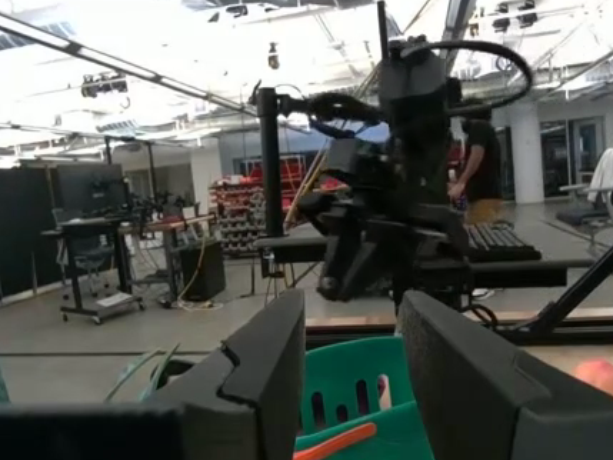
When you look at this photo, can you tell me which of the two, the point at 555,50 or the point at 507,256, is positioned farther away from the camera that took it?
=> the point at 555,50
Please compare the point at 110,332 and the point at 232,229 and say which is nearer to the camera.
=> the point at 110,332
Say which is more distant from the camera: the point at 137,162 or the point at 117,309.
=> the point at 137,162
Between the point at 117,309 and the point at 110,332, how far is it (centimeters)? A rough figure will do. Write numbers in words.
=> forty-six centimetres
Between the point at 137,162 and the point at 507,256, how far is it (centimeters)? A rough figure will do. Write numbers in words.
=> four hundred ninety-three centimetres
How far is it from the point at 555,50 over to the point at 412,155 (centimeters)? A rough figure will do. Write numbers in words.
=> five hundred six centimetres
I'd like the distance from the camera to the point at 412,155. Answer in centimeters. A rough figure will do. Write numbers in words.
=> forty-two centimetres
